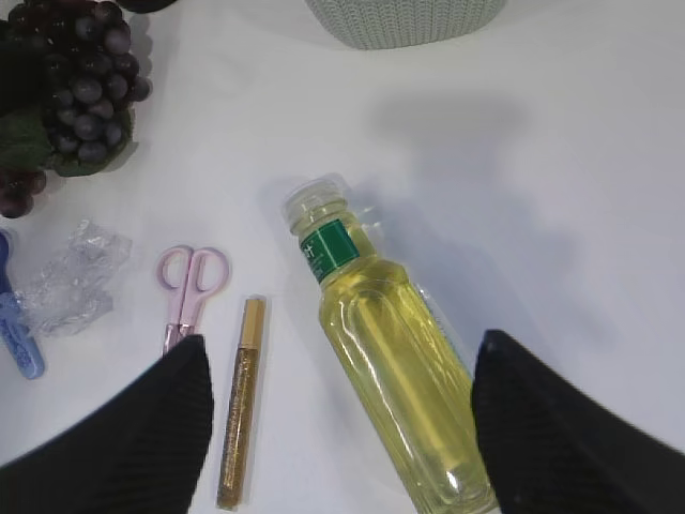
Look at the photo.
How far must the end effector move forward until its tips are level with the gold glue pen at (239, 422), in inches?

6.2in

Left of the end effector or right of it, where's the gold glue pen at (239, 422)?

left

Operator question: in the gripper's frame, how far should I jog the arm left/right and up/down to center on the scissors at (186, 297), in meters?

0.102m to the left / 0.116m down

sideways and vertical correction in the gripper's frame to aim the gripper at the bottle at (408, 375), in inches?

1.5in to the right / 4.4in down

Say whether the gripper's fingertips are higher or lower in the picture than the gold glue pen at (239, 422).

higher

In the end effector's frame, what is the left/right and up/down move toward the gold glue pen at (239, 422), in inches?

2.4in to the left / 6.8in down

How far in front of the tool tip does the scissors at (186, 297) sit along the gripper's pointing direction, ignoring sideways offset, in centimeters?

21.8cm

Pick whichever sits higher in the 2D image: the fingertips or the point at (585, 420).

the fingertips

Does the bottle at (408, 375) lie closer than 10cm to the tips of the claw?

no

